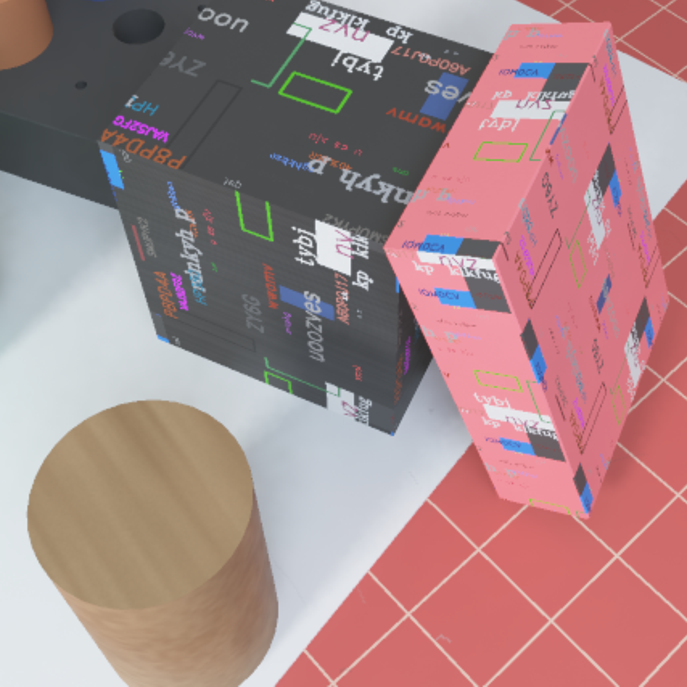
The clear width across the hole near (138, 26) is 19 millimeters.
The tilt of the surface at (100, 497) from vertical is 90 deg.
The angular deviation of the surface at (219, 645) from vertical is 0 deg.
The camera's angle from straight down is 32 deg.
